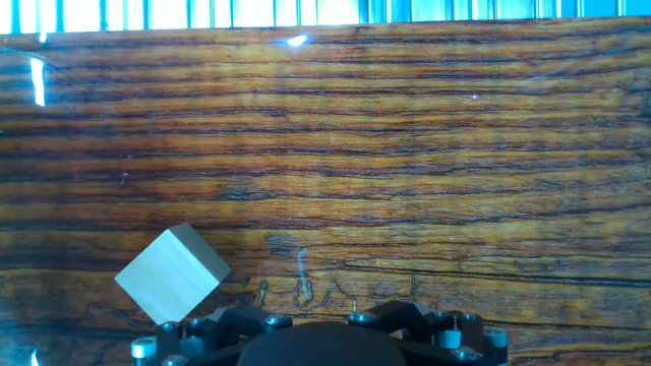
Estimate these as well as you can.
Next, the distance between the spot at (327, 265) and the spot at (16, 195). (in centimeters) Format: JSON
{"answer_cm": 28.7}
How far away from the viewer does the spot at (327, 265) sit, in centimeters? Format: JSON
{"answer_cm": 42.0}
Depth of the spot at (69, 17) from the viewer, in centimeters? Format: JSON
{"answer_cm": 41.9}
